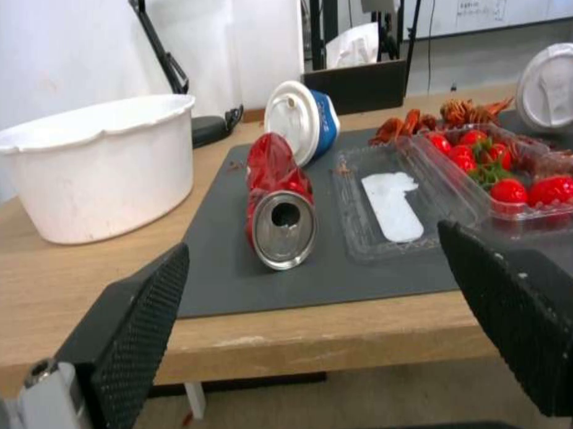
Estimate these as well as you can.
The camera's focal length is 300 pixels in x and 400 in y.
Measured from the camera, the spot at pixel (421,90) sits behind the spot at pixel (365,106) by 1.97 m.
The camera sees the red drink can located at (277,201) at a depth of 0.24 m.
The straight-line distance between the spot at pixel (184,139) and the red drink can located at (277,201) is 0.20 m.
The spot at pixel (502,414) appears at a camera distance of 0.94 m.
In this photo, of the spot at pixel (231,317) and the spot at pixel (184,139), the one closer to the camera is the spot at pixel (231,317).
The spot at pixel (231,317) lies at a distance from the spot at pixel (502,414) of about 1.10 m.
The estimated depth of the spot at pixel (298,231) from the camera is 0.25 m.
The spot at pixel (365,106) lies at a distance from the spot at pixel (298,231) of about 0.51 m.
